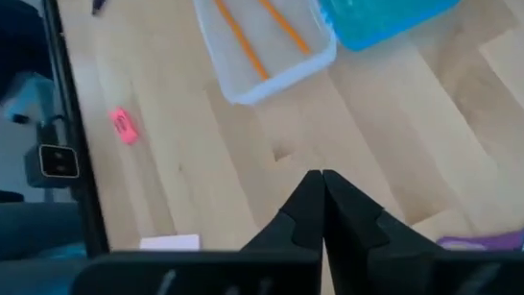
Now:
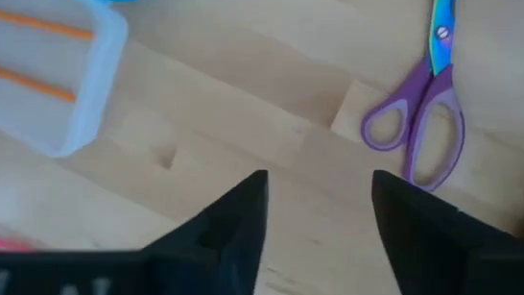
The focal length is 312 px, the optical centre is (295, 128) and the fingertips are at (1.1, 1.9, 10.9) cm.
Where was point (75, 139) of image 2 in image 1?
[243, 98]
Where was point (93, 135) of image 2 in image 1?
[252, 103]
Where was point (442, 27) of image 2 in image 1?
out of view
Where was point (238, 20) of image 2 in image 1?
[404, 109]
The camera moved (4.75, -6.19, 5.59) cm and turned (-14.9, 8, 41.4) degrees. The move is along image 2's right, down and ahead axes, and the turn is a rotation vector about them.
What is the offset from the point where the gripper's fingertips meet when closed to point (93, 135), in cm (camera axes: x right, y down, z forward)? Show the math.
Same point in image 1: (252, 103)
Lens distortion: small
With the camera's turn undone = (252, 103) rotated by (14.9, -8, -41.4) degrees = (172, 77)
Parallax in x = 172 - 93 = 79 px
Pixels from centre = 172 - 295 = -123 px
Depth = (focal length * move right - pixels from centre * move ahead) / parallax = (312 * 4.75 - (-123) * 5.59) / 79 = (1482 - (-687.57)) / 79 = 2169.57 / 79 = 27.5 cm
Right of the camera ≈ -18.0 cm
Down from the camera ≈ 0.7 cm
From the fingertips = (right, down, depth) - fingertips = (-18.0, 0.7, 27.5) - (1.1, 1.9, 10.9) = (-19.1, -1.2, 16.6) cm
Between the fingers? no
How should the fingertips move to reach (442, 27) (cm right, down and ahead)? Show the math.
Same point in image 1: out of view, so can't triangulate
Estimated depth ≈ 20.8 cm
Right of the camera = (x - centre x) * depth / focal length = (442 - 295) * 20.8 / 312 = 9.8 cm
Down from the camera = (y - centre y) * depth / focal length = (27 - 128) * 20.8 / 312 = -6.7 cm
From the fingertips = (right, down, depth) - fingertips = (9.8, -6.7, 20.8) - (1.1, 1.9, 10.9) = (8.7, -8.6, 9.9) cm
Between the fingers? no
